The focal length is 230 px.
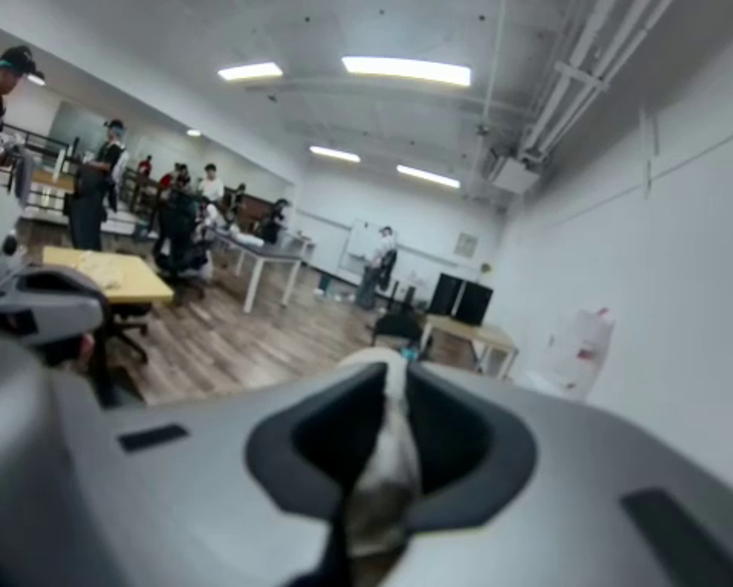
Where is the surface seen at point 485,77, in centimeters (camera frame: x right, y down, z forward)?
(134.3, -248.3, 170.9)

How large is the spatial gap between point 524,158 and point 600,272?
1972 mm

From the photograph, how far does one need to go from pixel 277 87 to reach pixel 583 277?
529.6 cm

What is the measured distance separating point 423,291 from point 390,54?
4.86 meters

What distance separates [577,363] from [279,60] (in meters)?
5.17

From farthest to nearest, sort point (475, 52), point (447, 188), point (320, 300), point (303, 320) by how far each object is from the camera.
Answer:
1. point (447, 188)
2. point (320, 300)
3. point (303, 320)
4. point (475, 52)

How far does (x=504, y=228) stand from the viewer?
4550 mm

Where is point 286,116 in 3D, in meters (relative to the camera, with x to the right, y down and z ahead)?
(-2.073, -4.143, 4.467)

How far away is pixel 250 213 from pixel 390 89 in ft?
17.39

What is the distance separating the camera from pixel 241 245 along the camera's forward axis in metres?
2.69

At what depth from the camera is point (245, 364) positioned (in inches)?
76.58

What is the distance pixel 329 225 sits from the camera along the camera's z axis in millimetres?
6176

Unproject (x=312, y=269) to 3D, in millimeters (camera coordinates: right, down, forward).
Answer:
(-1533, -652, 6531)

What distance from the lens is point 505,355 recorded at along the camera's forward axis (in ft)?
8.17

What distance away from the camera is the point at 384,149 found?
13.828ft

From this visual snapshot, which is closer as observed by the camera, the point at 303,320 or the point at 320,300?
the point at 303,320

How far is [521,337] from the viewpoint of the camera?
2.16 meters

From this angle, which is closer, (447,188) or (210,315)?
(210,315)

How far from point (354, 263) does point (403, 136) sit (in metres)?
3.39

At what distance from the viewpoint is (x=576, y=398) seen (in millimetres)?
963

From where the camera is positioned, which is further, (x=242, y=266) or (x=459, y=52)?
(x=242, y=266)

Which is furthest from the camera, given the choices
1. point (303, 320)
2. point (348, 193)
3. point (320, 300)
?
point (348, 193)

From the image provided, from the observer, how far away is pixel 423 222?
17.565 feet
